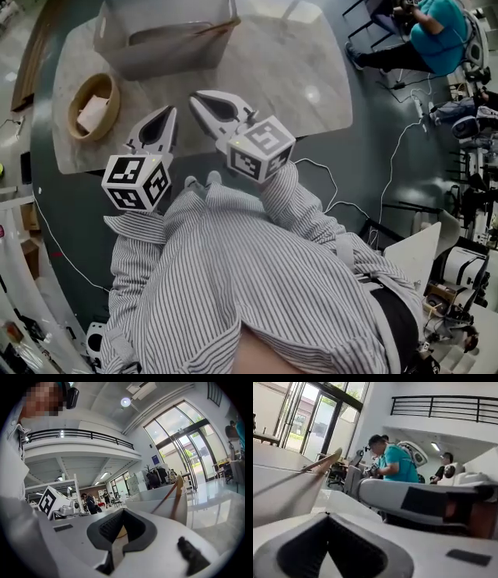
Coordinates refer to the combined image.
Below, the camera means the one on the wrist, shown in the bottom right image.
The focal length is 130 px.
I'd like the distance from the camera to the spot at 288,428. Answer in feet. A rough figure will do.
Approx. 8ft
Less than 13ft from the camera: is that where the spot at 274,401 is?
Yep
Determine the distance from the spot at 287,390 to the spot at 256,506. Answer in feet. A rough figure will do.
Approx. 12ft
